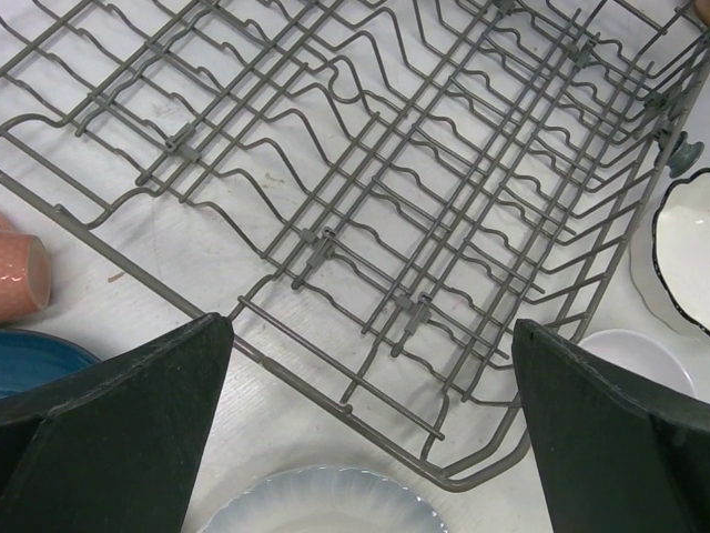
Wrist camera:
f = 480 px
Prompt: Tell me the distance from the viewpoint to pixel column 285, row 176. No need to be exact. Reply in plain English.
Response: The camera sees pixel column 285, row 176 at a depth of 0.37 m.

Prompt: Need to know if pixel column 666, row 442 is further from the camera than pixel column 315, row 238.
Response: nope

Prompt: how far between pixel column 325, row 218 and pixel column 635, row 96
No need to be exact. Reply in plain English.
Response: Measured point to point, pixel column 325, row 218 and pixel column 635, row 96 are 0.31 m apart.

